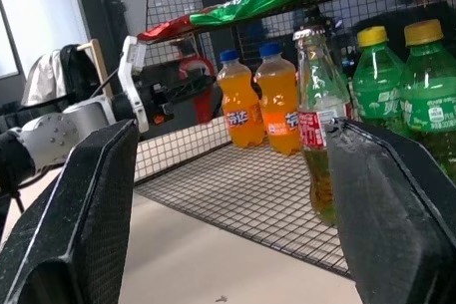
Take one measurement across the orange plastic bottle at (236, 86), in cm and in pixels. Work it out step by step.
Real size ≈ 15.8 cm
Endpoints: (230, 50), (248, 146)
Size in the image = √((248 − 230)² + (146 − 50)²) = 98 px
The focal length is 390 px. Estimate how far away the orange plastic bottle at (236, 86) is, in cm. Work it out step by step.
Distance = focal length × real size / size in the image = 390 × 15.8 / 98 = 62.9 cm
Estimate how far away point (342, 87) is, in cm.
35.2
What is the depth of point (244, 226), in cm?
40.9
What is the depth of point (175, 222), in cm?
45.4
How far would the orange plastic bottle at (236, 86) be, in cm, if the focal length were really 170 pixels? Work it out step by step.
Distance = focal length × real size / size in the image = 170 × 15.8 / 98 = 27.4 cm
